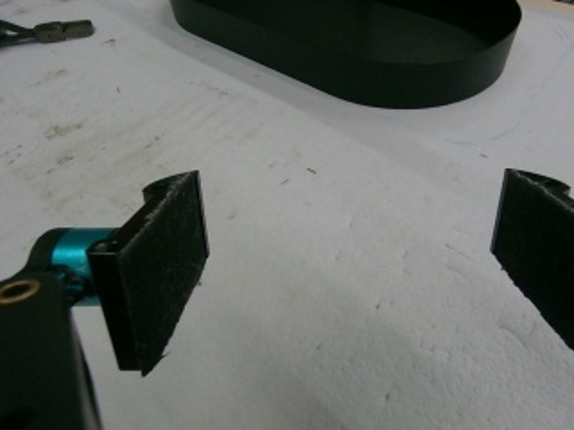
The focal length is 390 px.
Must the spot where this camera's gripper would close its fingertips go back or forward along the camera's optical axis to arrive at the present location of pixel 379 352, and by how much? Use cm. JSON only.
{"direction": "forward", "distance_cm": 2.3}

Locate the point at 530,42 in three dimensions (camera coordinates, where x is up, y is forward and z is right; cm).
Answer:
(12.6, 26.8, 17.6)

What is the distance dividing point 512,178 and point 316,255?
86 mm

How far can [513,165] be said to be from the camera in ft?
0.613

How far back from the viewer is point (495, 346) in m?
0.130

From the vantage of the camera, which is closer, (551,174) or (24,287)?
(24,287)

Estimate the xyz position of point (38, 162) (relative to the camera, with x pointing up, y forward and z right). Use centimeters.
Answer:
(2.9, 22.7, -13.7)

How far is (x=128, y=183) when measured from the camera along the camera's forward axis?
0.207 m

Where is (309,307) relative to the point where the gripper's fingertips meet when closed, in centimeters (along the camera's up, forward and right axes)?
(-2.9, 3.8, -0.9)

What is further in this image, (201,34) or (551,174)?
(201,34)

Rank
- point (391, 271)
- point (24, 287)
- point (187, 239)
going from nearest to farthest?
point (24, 287), point (187, 239), point (391, 271)

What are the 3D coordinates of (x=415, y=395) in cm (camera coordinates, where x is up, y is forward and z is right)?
(-5.9, 12.4, 4.2)

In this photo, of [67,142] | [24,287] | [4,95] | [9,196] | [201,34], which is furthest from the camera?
[201,34]

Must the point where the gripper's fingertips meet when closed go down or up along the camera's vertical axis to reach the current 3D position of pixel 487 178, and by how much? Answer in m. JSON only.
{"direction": "up", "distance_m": 0.024}

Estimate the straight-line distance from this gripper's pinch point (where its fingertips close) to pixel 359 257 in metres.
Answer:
0.053

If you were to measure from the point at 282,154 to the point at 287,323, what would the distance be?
0.318ft

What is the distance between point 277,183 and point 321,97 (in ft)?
0.260

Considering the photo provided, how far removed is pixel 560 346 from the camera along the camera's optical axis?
127 mm

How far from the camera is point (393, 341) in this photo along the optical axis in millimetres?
136

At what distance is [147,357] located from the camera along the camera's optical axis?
0.261 ft

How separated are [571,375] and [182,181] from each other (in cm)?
13.7

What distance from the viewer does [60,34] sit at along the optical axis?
0.329 metres

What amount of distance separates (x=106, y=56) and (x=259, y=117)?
15.3 centimetres

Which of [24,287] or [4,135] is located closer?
[24,287]

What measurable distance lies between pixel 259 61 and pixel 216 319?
196 millimetres

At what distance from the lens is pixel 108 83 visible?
10.96 inches

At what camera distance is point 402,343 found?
0.135 metres
